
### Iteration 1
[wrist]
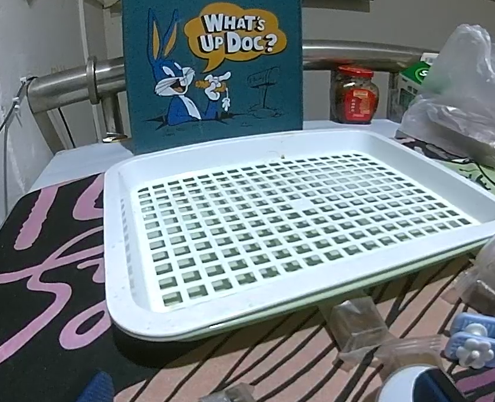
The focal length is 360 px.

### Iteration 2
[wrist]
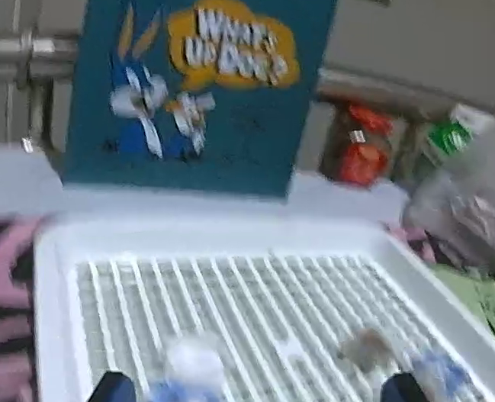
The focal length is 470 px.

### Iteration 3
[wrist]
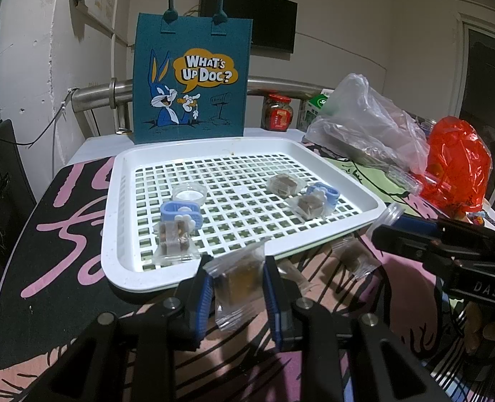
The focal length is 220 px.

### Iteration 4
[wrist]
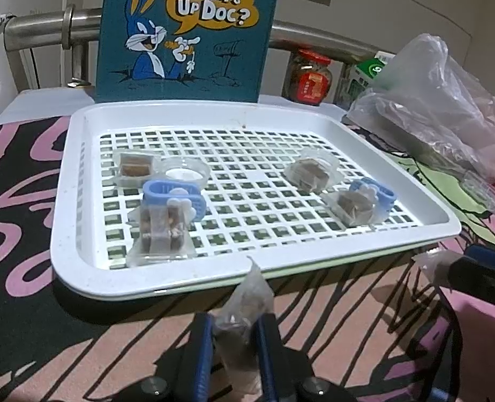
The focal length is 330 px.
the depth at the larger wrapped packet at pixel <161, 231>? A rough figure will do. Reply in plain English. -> Its depth is about 173mm.
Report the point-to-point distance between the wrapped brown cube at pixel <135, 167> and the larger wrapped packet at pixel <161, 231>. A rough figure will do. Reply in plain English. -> Straight line: 76mm.
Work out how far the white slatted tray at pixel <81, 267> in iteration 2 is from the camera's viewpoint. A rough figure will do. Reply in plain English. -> 326mm.
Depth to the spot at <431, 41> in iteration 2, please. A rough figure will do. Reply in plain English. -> 1835mm, roughly.
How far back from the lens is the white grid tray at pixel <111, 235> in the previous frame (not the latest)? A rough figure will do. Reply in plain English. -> About 154mm.
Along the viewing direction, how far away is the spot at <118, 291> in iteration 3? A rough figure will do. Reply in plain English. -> It's about 148mm away.
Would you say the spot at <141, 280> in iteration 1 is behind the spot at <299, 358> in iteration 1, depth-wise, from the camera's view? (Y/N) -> Y
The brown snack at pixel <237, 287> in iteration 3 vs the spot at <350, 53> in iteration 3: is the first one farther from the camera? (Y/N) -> N
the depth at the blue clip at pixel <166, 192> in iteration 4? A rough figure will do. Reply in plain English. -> Estimated at 210mm.
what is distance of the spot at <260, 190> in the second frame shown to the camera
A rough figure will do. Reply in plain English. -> 537mm, roughly.
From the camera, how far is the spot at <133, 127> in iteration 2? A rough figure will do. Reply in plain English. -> Approximately 471mm.
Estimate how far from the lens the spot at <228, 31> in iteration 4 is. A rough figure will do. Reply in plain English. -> Its depth is about 455mm.
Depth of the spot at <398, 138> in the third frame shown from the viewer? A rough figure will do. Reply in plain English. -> I'd estimate 408mm.
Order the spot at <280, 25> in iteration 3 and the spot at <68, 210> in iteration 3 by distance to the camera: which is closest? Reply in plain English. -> Closer: the spot at <68, 210> in iteration 3
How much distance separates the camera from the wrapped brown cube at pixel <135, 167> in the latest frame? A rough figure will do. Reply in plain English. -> It's 227mm away.
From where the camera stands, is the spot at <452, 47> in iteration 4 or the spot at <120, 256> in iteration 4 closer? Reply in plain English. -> Closer: the spot at <120, 256> in iteration 4
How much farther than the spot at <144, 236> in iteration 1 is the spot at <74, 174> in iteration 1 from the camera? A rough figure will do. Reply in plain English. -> Depth difference is 177mm.
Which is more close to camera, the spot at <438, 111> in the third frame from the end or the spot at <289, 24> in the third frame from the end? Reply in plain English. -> Should be the spot at <289, 24> in the third frame from the end.
